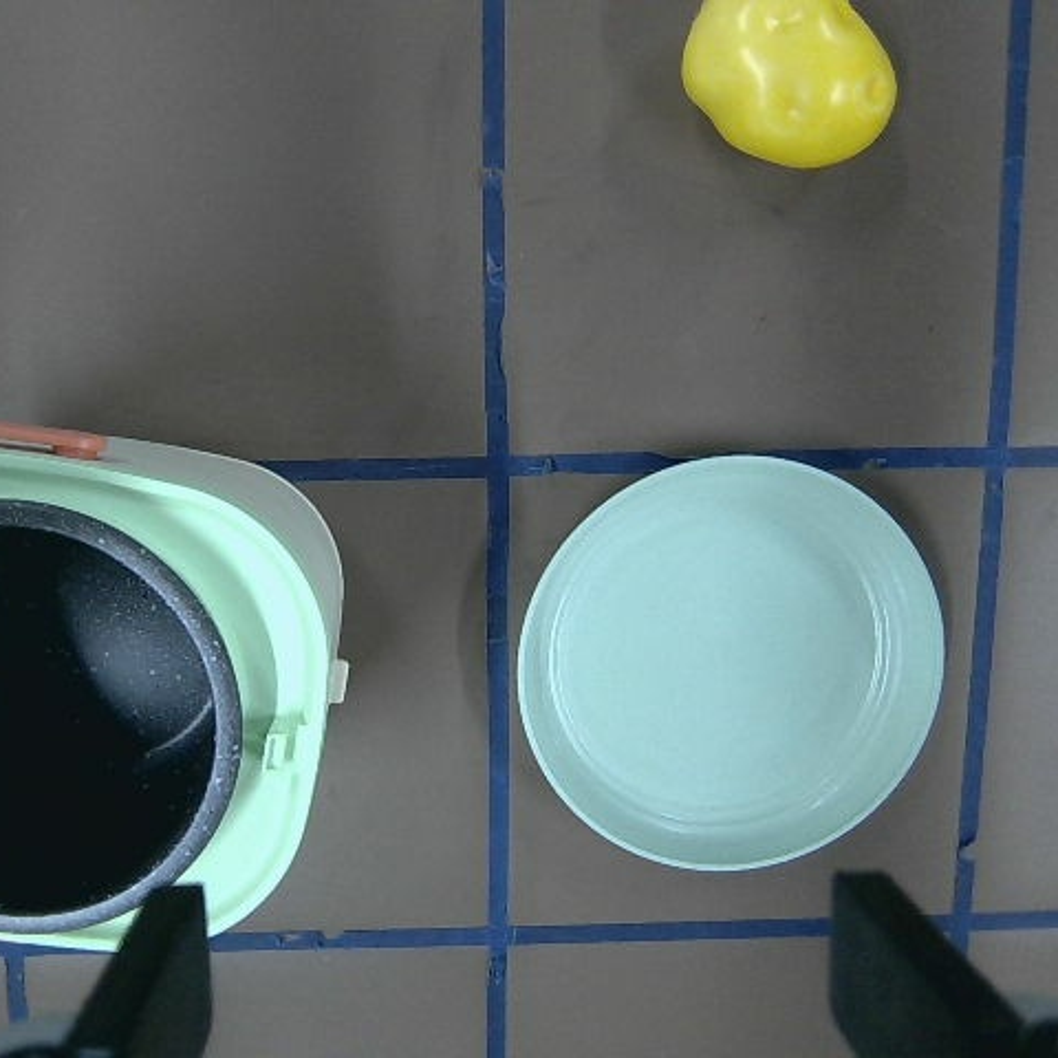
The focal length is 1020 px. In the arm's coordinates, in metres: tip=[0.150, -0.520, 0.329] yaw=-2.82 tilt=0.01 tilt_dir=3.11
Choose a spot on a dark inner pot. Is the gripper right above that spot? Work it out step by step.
Dark inner pot: at (18, 706)
Spot straight below the gripper: (458, 582)
Error right in the image ≈ -0.189 m
Error up in the image ≈ -0.039 m
Image right, in the arm's axes = (cos(yaw), sin(yaw)) = (cos(-2.82), sin(-2.82)) = (-0.949, -0.316)
Image up, in the arm's axes = (-sin(yaw), cos(yaw)) = (0.316, -0.949)
Move = error right * image right + error up * image up = -0.189 * (-0.949, -0.316) + (-0.039) * (0.316, -0.949) = (0.167, 0.097) m
New position = tip + move = (0.150, -0.520) + (0.167, 0.097) = (0.317, -0.423) m
Length of the move = sqrt(0.167^2 + 0.097^2) = 0.193 m
Lined up (within 0.02 m)? 0.193 >= 0.02, so no
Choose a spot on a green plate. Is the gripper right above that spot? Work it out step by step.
Green plate: at (732, 638)
Spot straight below the gripper: (458, 582)
Error right in the image ≈ 0.133 m
Error up in the image ≈ -0.028 m
Image right, in the arm's axes = (cos(yaw), sin(yaw)) = (cos(-2.82), sin(-2.82)) = (-0.949, -0.316)
Image up, in the arm's axes = (-sin(yaw), cos(yaw)) = (0.316, -0.949)
Move = error right * image right + error up * image up = 0.133 * (-0.949, -0.316) + (-0.028) * (0.316, -0.949) = (-0.135, -0.015) m
New position = tip + move = (0.150, -0.520) + (-0.135, -0.015) = (0.015, -0.535) m
Length of the move = sqrt((-0.135)^2 + (-0.015)^2) = 0.136 m
Lined up (within 0.02 m)? 0.136 >= 0.02, so no
